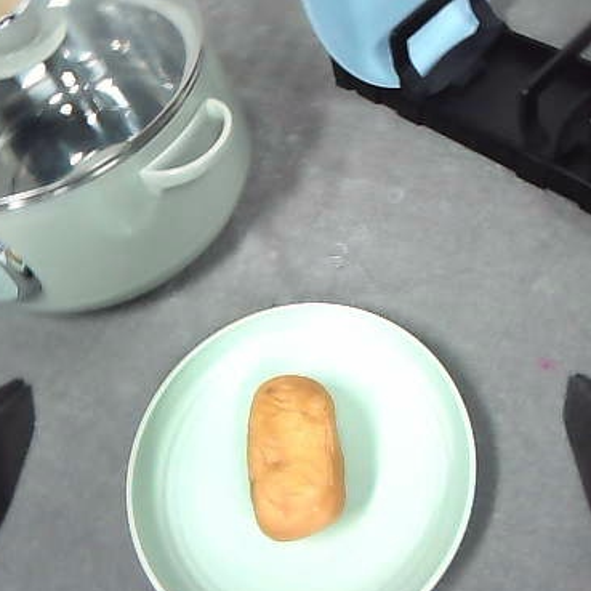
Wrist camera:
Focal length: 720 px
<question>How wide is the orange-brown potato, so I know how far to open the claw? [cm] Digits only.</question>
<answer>4.9</answer>
